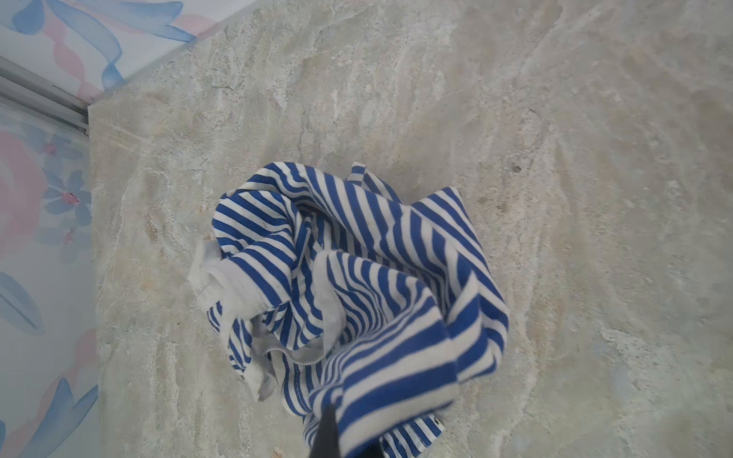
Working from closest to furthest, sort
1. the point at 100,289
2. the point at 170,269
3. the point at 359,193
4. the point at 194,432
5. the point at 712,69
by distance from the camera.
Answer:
the point at 359,193 → the point at 712,69 → the point at 194,432 → the point at 170,269 → the point at 100,289

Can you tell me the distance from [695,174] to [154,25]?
0.467 meters

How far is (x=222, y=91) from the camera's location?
0.992 ft

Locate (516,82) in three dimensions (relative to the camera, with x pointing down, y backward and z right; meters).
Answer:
(-0.095, -0.231, 0.103)

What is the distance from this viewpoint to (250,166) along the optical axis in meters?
0.279

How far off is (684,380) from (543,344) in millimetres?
67

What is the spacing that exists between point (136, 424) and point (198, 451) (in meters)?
0.073

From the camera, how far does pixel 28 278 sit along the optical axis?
30.5cm

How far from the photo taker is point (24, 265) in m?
0.305

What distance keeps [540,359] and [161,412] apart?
30.8 centimetres

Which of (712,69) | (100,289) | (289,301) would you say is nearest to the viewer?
(289,301)

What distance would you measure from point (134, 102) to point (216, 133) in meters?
0.128

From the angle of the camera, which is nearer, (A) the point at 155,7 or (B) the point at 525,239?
(B) the point at 525,239

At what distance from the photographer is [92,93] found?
14.80 inches

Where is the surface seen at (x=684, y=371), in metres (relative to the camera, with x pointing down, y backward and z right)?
(0.073, -0.182, 0.173)

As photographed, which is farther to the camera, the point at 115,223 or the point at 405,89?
the point at 115,223

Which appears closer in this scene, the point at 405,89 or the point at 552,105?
the point at 552,105

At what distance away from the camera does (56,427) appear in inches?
11.48

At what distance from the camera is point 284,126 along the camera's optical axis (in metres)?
0.277

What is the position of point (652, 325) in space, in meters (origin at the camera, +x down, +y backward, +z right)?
(0.051, -0.188, 0.161)

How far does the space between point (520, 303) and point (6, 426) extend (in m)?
0.450

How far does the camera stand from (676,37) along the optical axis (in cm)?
21.0

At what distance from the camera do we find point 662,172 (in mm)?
200
